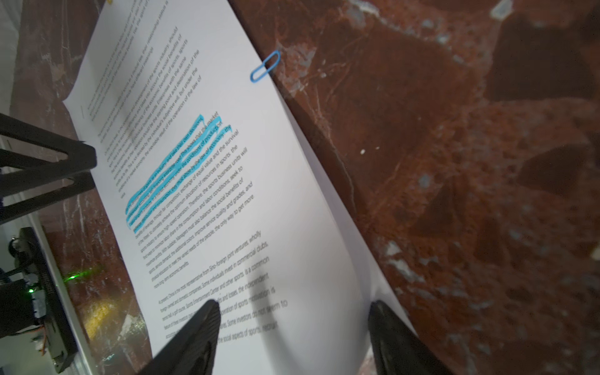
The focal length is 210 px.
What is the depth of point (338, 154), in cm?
10.1
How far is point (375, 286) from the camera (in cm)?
9.8
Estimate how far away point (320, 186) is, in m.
0.11
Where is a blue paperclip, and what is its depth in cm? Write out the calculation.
Pixel: (276, 52)
Opposite edges: (251, 81), (280, 53)
Apparent span = √((280 - 251)² + (81 - 53)²) = 40 px
Real span ≈ 2.1 cm
Depth = focal length × real span / apparent span = 210 × 2.1 / 40 = 11.0 cm
